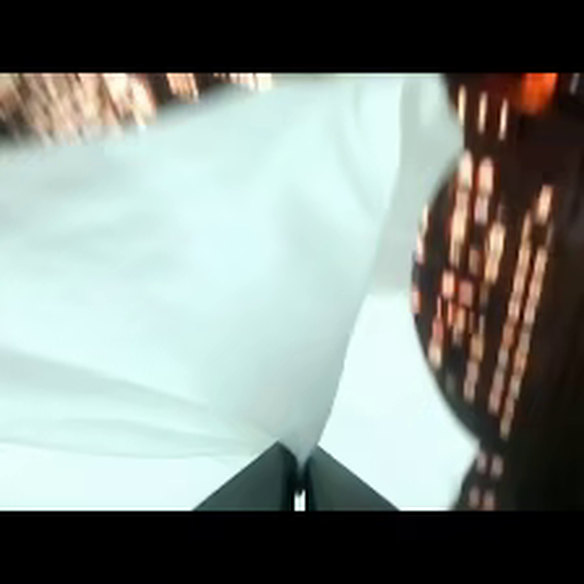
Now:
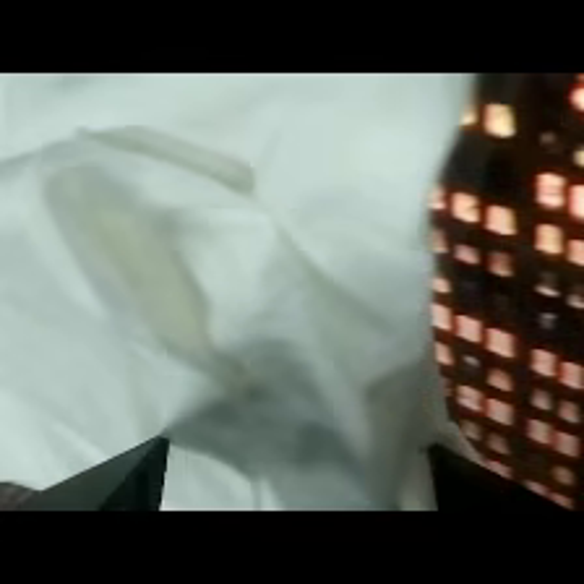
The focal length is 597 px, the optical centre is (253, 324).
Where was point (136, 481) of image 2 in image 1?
on the gripper
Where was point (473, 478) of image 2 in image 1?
on the gripper
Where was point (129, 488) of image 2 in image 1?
on the gripper
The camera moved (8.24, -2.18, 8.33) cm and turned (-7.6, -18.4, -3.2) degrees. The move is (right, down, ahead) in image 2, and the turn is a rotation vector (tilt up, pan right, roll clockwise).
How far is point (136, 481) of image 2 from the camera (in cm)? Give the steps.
Same point in image 1: it moves with the camera, so can't triangulate
Estimated depth ≈ 16.4 cm
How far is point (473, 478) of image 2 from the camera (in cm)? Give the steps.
Same point in image 1: it moves with the camera, so can't triangulate
Estimated depth ≈ 15.9 cm
